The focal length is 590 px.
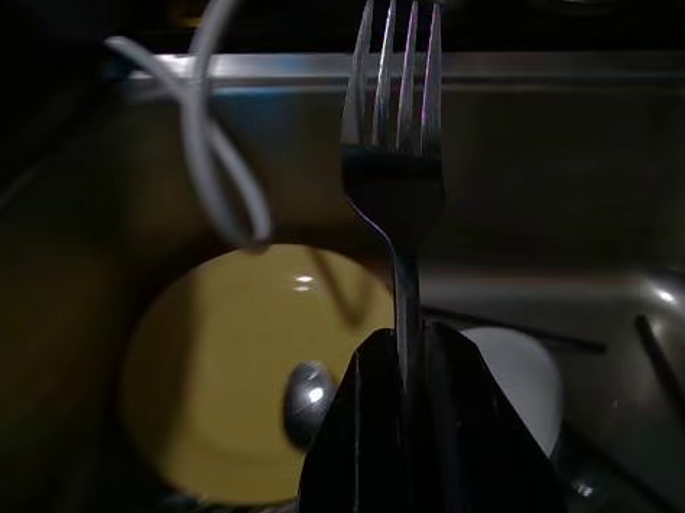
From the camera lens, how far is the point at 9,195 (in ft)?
1.12

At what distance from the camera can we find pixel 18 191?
13.67 inches

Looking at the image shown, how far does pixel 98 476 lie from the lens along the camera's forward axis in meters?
0.39

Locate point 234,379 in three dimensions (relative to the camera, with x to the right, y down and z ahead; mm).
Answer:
(-78, 89, 427)

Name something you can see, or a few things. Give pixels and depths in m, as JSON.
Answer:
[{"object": "white bowl", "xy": [522, 374], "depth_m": 0.335}, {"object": "spoon", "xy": [305, 396], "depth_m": 0.405}, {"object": "yellow plate", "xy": [240, 360], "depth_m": 0.436}, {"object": "white hose", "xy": [195, 117], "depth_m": 0.311}]

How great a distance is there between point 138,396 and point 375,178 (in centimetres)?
33.5

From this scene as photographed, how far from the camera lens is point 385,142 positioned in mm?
136

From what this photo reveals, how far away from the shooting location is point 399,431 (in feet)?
0.24

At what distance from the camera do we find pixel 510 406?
80 mm

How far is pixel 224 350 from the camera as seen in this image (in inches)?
17.36

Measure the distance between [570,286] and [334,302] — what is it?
0.20 meters

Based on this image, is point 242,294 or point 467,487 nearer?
point 467,487

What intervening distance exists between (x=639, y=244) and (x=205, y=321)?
355mm

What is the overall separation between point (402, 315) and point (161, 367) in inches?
14.31

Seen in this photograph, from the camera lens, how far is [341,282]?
46.8 cm

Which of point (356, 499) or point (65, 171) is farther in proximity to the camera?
point (65, 171)

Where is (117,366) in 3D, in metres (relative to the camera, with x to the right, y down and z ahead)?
(-0.166, 0.081, 0.435)

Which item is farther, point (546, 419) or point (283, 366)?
point (283, 366)
